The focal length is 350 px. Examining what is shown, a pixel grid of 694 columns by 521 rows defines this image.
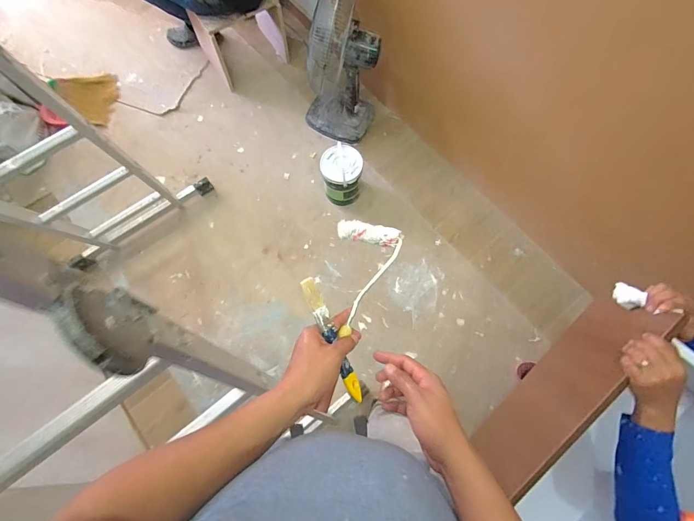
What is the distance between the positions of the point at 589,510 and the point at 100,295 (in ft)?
3.75

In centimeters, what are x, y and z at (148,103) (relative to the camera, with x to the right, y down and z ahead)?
(-102.9, -81.1, 181.3)

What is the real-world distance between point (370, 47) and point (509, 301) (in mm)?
1163

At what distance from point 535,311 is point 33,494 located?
1.56 meters

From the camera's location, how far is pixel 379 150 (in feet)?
5.65

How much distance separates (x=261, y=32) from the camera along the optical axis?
1.90 meters

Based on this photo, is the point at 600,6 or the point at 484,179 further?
the point at 484,179

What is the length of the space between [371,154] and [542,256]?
0.90 metres

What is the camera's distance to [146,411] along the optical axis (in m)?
1.32

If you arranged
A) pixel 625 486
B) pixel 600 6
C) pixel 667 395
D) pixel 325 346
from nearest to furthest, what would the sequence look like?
pixel 325 346 → pixel 667 395 → pixel 625 486 → pixel 600 6

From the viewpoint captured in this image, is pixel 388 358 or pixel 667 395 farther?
pixel 667 395

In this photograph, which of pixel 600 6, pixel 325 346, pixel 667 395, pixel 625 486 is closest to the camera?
pixel 325 346

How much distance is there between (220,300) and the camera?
1.48 meters

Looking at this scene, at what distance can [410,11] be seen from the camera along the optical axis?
4.858 ft

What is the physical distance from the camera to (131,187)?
1592 mm

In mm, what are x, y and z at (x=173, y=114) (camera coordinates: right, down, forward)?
(-900, -761, 1822)

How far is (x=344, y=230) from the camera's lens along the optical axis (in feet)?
2.00

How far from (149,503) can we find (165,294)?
131.9cm

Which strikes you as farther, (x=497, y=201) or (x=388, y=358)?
(x=497, y=201)

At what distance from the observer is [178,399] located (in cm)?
135.0

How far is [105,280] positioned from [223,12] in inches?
50.71

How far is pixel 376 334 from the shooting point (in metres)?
1.45

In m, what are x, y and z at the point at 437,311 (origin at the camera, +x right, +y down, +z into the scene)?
(0.376, 0.212, 1.465)
